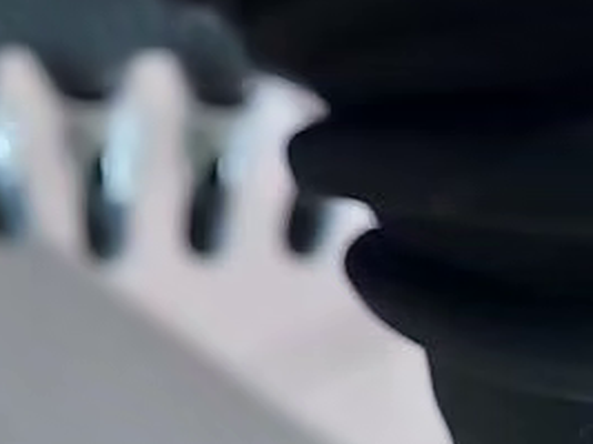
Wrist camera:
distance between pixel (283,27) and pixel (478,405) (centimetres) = 5.1
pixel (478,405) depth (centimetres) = 9.1
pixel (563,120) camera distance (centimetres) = 6.8
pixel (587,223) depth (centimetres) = 6.8
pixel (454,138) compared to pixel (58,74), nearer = pixel (454,138)
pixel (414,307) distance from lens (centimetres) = 8.2
